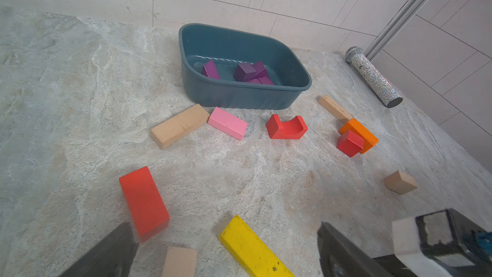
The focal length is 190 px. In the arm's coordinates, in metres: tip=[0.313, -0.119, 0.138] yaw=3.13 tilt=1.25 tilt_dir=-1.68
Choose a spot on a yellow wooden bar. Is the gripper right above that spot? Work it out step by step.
Yellow wooden bar: pixel (256, 253)
Spot straight below the gripper: (193, 265)
Offset right in the picture ≈ 0.067 m
Offset up in the picture ≈ 0.013 m
Picture right, in the arm's axes = (cos(yaw), sin(yaw)) = (cos(3.13), sin(3.13)) = (-1.000, 0.012)
Picture up, in the arm's axes = (-sin(yaw), cos(yaw)) = (-0.012, -1.000)
Move = offset right × picture right + offset up × picture up = 0.067 × (-1.000, 0.012) + 0.013 × (-0.012, -1.000) = (-0.067, -0.012) m
New position = tip + move = (0.313, -0.119) + (-0.067, -0.012) = (0.246, -0.131) m
Length of the move = √((-0.067)² + (-0.012)²) = 0.068 m
Lined up (within 0.02 m)? 0.068 ≥ 0.02, so no
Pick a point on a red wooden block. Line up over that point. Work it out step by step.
Red wooden block: pixel (144, 201)
Spot straight below the gripper: (193, 265)
Offset right in the picture ≈ -0.059 m
Offset up in the picture ≈ 0.049 m
Picture right, in the arm's axes = (cos(yaw), sin(yaw)) = (cos(3.13), sin(3.13)) = (-1.000, 0.012)
Picture up, in the arm's axes = (-sin(yaw), cos(yaw)) = (-0.012, -1.000)
Move = offset right × picture right + offset up × picture up = -0.059 × (-1.000, 0.012) + 0.049 × (-0.012, -1.000) = (0.058, -0.050) m
New position = tip + move = (0.313, -0.119) + (0.058, -0.050) = (0.371, -0.169) m
Length of the move = √(0.058² + (-0.050)²) = 0.077 m
Lined up to begin with (within 0.02 m)? 0.077 ≥ 0.02, so no
